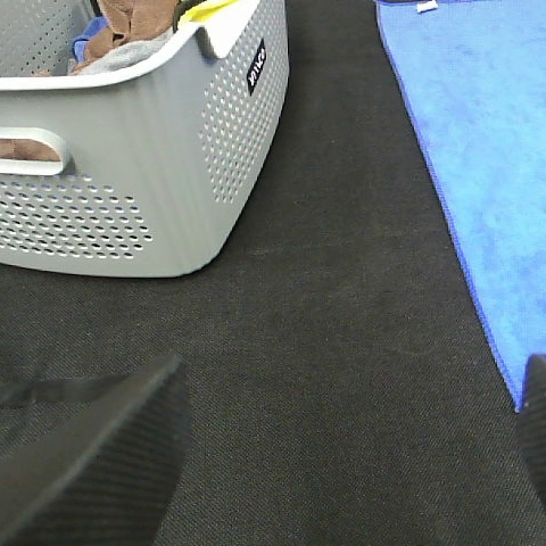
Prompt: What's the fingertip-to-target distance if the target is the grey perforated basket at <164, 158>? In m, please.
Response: 0.281 meters.

